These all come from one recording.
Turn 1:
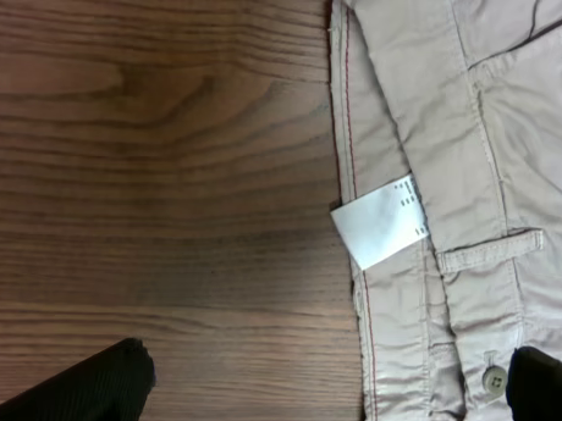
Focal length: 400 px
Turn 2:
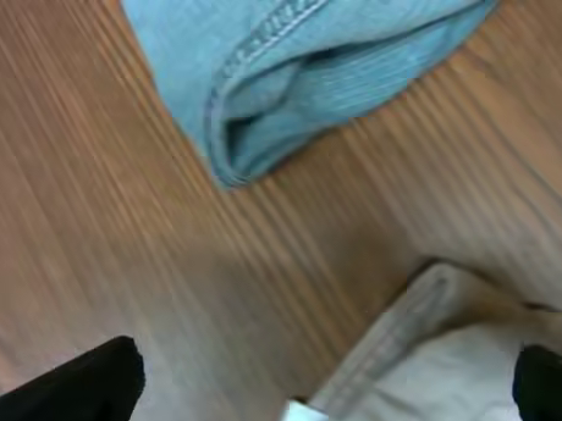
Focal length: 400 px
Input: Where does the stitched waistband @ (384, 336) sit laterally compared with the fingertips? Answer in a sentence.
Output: To be in line with the stitched waistband @ (384, 336), the fingertips should slide 0.027 meters to the right.
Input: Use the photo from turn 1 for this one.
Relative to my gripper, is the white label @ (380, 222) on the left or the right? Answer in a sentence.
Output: To bring the tool in line with the white label @ (380, 222), nudge it right.
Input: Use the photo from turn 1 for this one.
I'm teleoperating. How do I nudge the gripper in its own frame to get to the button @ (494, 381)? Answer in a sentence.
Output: Relative to the jaws and in their own frame, the button @ (494, 381) is 0.108 meters to the right, 0.136 meters down and 0.115 meters forward.
